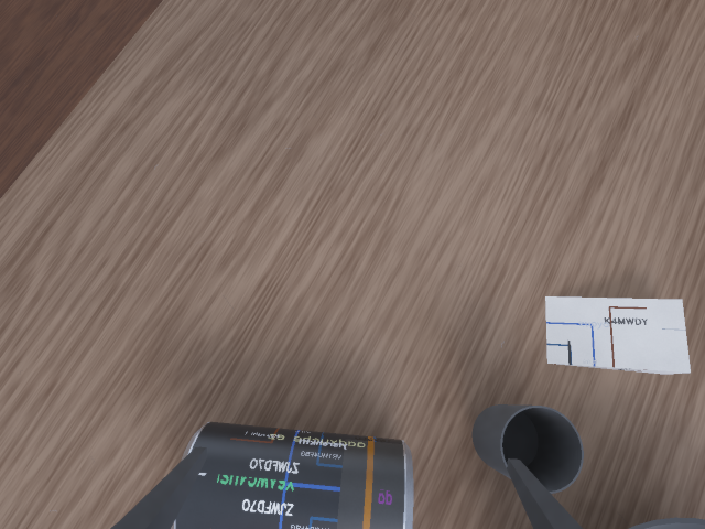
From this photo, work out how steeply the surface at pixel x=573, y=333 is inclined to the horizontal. 17 deg
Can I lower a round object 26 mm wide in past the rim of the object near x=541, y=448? yep
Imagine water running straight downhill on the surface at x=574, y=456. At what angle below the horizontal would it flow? 89 deg
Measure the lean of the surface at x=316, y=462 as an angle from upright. 52 deg
